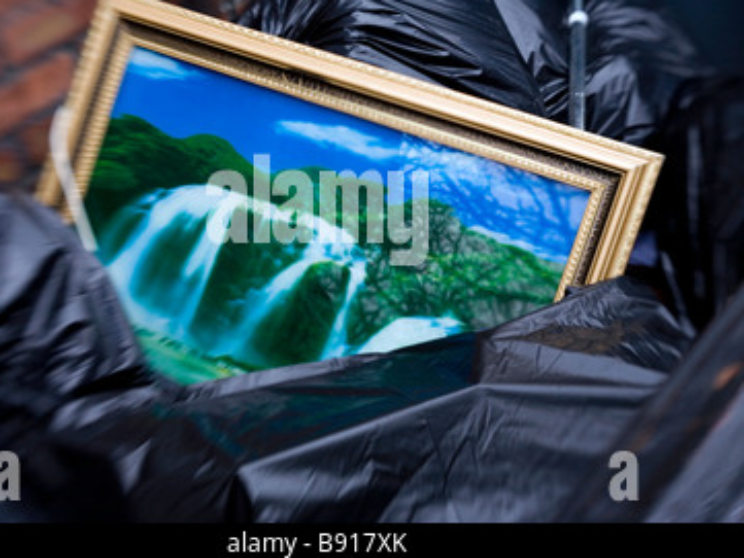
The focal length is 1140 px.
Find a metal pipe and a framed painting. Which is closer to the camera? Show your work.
Metal pipe: at (578, 29), depth ~ 141.0 cm
Framed painting: at (322, 198), depth ~ 125.1 cm
Comparison: 125.1 < 141.0
Answer: framed painting
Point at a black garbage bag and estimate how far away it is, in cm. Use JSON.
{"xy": [402, 427], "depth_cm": 98.1}
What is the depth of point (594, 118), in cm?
135.7
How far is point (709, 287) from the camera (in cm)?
117.0
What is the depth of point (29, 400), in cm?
103.6
